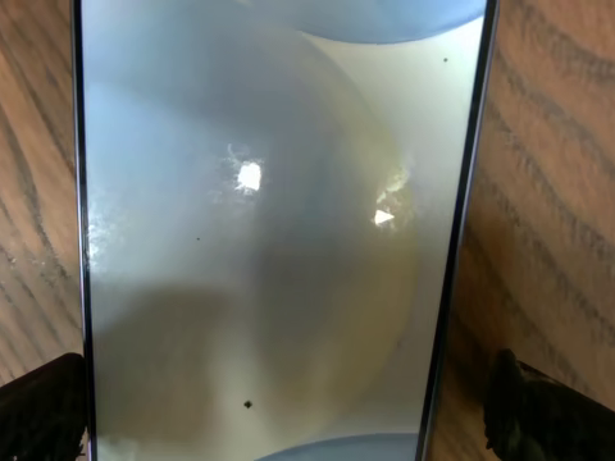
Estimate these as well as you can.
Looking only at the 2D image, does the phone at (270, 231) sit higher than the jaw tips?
yes
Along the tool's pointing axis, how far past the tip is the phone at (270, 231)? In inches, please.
0.3 inches
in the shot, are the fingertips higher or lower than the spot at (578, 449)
higher
